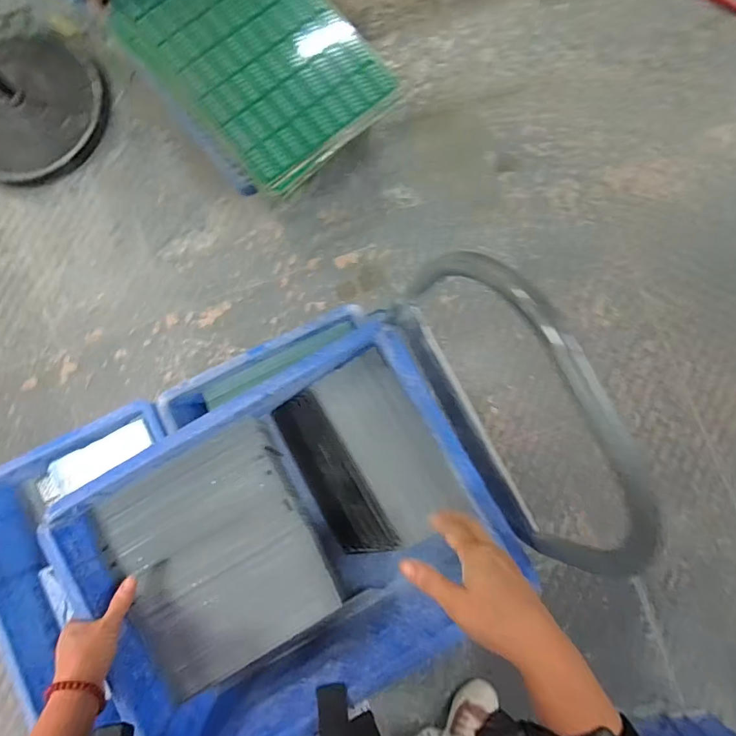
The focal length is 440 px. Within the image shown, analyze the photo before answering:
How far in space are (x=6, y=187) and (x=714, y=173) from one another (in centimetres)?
192.0

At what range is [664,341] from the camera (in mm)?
1200

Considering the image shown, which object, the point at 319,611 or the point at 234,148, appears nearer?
the point at 319,611

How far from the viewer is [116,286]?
1113 millimetres

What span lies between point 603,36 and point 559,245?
2.074 ft

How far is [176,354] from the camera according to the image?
1.11m

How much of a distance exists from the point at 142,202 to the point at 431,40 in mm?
926

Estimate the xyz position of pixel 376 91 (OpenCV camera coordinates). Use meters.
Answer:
(0.014, -0.649, 1.008)

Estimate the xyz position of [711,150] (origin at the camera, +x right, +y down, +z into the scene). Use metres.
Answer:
(0.893, -0.575, 1.227)

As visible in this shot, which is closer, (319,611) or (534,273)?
(319,611)

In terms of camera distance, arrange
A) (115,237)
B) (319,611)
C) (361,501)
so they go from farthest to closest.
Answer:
(115,237), (361,501), (319,611)

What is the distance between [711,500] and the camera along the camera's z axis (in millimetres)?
1193

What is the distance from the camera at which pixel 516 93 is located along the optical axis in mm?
1257

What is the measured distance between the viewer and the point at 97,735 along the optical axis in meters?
0.38

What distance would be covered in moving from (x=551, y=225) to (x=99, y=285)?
1.22 meters

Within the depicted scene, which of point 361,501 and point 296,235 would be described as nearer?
point 361,501

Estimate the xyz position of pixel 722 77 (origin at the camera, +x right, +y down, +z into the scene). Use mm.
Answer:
(930, -774, 1231)

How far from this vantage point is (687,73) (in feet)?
4.03

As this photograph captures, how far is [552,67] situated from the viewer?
4.070 feet

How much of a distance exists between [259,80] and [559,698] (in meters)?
1.19

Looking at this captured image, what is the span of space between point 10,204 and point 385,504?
133.1 cm

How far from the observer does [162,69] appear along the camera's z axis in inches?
39.91

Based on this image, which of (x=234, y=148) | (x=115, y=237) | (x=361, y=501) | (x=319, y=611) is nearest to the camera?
(x=319, y=611)
